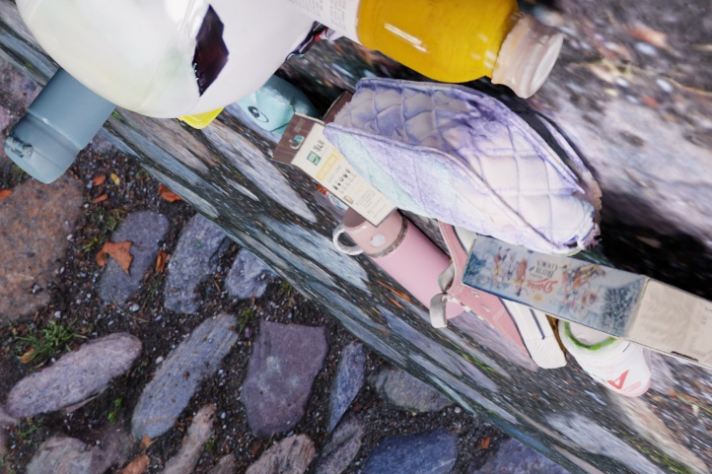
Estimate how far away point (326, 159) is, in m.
0.808
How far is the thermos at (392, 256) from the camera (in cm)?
111.1
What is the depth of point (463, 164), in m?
0.611
